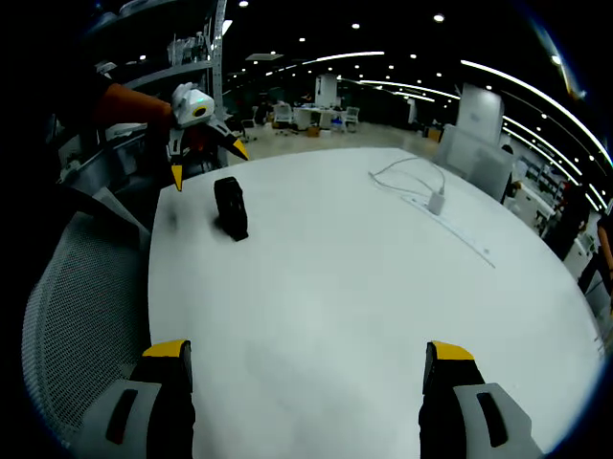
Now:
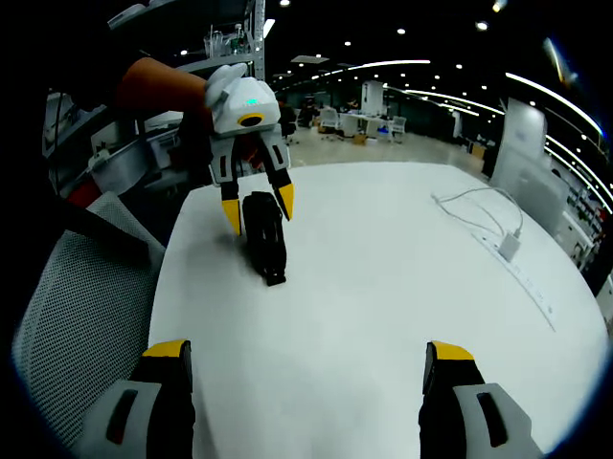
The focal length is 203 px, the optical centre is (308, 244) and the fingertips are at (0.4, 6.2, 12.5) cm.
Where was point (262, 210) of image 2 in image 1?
[229, 189]
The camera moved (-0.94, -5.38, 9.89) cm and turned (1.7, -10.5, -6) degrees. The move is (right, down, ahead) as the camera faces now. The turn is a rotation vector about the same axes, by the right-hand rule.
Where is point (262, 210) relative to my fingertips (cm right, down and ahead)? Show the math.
In image 1: (229, 189)
Lens distortion: too large to triangulate
Estimated depth ≈ 22.3 cm
Right of the camera ≈ -5.2 cm
Down from the camera ≈ -3.8 cm
Offset = (right, down, depth) − fingertips = (-5.2, -3.8, 22.3) − (0.4, 6.2, 12.5) = (-5.6, -10.0, 9.8) cm
Between the fingers? no
